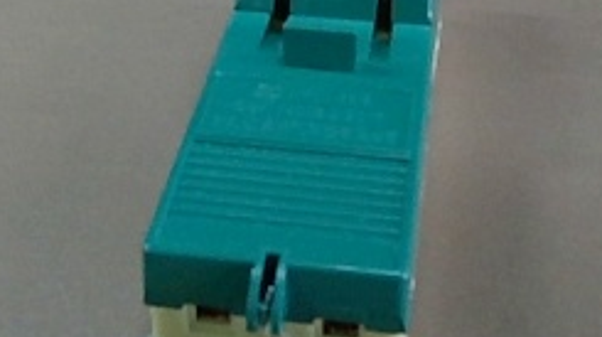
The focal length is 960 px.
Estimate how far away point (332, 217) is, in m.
0.158
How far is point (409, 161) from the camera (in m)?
0.169
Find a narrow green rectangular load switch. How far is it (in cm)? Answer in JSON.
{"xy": [283, 229], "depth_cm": 15.6}
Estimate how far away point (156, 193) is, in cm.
20.4
